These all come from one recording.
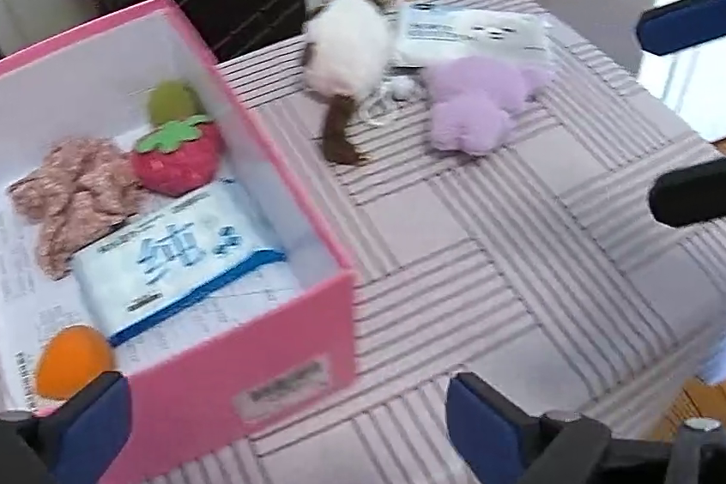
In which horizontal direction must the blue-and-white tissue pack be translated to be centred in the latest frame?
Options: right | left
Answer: right
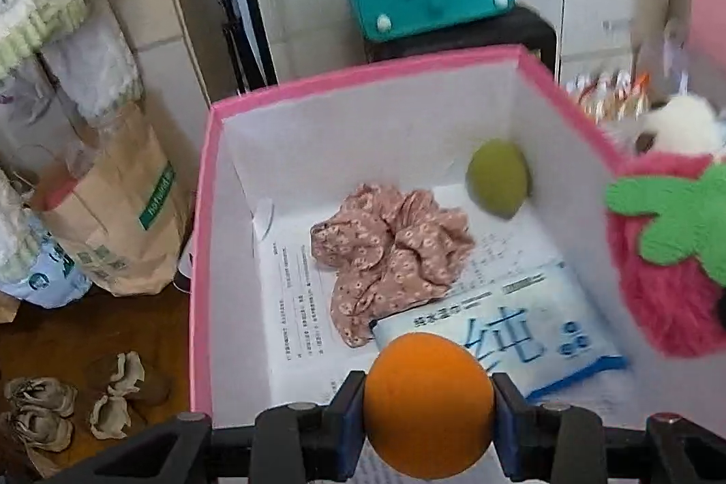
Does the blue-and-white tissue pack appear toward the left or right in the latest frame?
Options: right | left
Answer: right
